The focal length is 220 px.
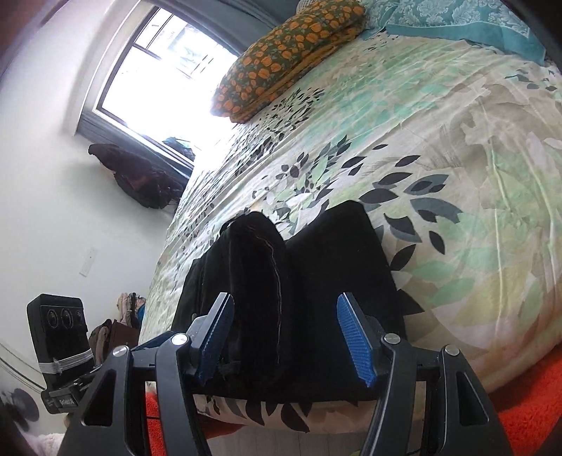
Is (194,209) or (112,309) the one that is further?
(112,309)

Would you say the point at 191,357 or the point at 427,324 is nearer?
the point at 191,357

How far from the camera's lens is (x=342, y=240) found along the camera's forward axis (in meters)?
0.183

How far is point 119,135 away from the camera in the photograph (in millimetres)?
1957

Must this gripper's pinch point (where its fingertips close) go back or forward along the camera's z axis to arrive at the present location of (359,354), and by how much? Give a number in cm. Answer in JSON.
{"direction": "back", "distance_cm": 5.2}

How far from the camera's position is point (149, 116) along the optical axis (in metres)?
2.332

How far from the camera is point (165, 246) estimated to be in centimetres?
98.2

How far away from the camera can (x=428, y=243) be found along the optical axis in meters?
0.151

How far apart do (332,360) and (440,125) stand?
27.5 cm

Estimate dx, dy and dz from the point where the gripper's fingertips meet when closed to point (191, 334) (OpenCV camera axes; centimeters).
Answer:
(-4.1, 0.3, -4.9)

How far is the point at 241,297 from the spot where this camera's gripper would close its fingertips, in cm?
5.8

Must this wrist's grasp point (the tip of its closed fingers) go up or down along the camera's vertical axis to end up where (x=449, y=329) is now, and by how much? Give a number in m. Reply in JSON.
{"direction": "down", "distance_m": 0.025}

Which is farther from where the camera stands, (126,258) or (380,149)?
(126,258)

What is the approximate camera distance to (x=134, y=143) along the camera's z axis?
2.099 m

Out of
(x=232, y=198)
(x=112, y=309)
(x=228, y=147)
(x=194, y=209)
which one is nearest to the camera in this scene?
(x=232, y=198)

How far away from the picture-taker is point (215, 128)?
2.828m

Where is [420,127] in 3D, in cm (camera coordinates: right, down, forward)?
(17.2, -14.4, 20.6)

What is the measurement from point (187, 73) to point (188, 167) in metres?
1.353

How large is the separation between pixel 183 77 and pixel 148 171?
4.285 ft

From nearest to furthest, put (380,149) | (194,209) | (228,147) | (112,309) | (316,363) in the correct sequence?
(316,363), (380,149), (194,209), (228,147), (112,309)

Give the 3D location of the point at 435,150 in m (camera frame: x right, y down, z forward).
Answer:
(0.163, -0.098, 0.175)

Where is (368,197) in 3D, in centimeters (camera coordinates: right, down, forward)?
(9.3, -4.8, 22.3)

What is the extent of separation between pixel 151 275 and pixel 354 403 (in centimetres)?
241.4

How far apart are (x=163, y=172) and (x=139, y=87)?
4.710 ft

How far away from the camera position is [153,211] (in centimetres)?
240.0

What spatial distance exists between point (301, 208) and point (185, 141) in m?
3.493

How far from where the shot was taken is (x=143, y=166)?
207.2 cm
